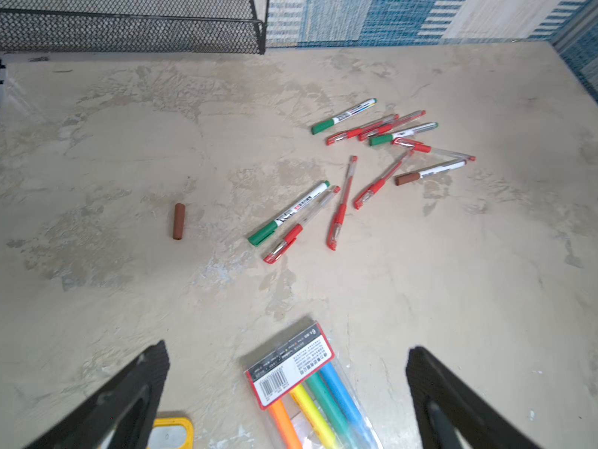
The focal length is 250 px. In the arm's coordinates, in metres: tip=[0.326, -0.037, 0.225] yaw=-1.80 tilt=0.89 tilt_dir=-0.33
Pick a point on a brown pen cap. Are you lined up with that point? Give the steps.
Brown pen cap: at (179, 221)
Going straight down, the gripper lands at: (259, 346)
Error right in the picture ≈ -0.105 m
Error up in the picture ≈ 0.133 m
Picture right, in the arm's axes = (cos(yaw), sin(yaw)) = (cos(-1.80), sin(-1.80)) = (-0.227, -0.974)
Picture up, in the arm's axes = (-sin(yaw), cos(yaw)) = (0.974, -0.227)
Move = error right × picture right + error up × picture up = -0.105 × (-0.227, -0.974) + 0.133 × (0.974, -0.227) = (0.153, 0.072) m
New position = tip + move = (0.326, -0.037) + (0.153, 0.072) = (0.479, 0.035) m
Distance to move = √(0.153² + 0.072²) = 0.169 m
Lined up (within 0.02 m)? 0.169 ≥ 0.02, so no
